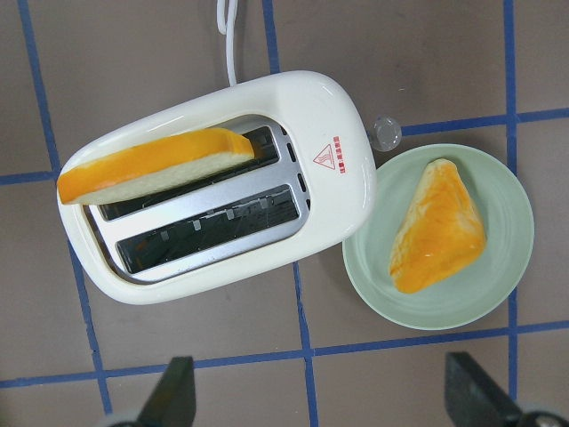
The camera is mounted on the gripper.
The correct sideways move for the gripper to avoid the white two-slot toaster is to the right.
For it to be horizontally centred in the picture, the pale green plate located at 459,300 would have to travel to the left.
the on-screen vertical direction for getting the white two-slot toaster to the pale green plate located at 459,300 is down
